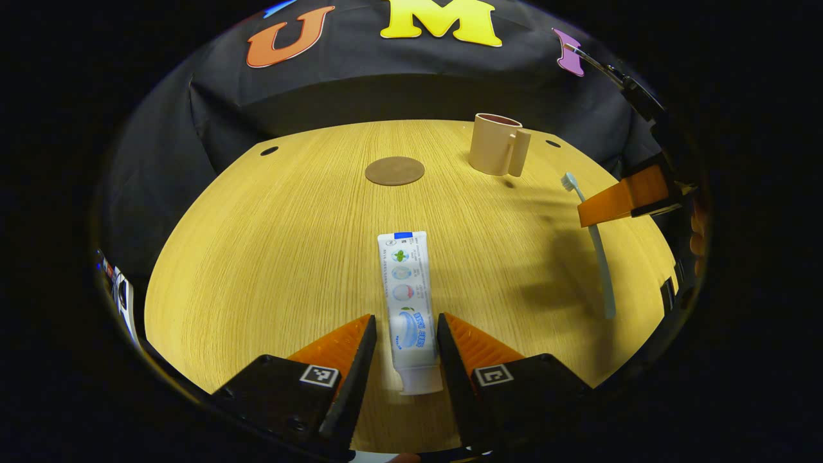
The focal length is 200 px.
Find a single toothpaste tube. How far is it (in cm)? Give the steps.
Pixel: (406, 283)
Endpoints: (387, 315), (432, 311)
Apparent span = sqrt((432 - 387)^2 + (315 - 311)^2) = 45 px
True span: about 2.9 cm
Depth = focal length * true span / apparent span = 200 * 2.9 / 45 = 12.9 cm
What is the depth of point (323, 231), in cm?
19.5
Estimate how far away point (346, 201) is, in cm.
22.7
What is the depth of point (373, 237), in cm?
19.0
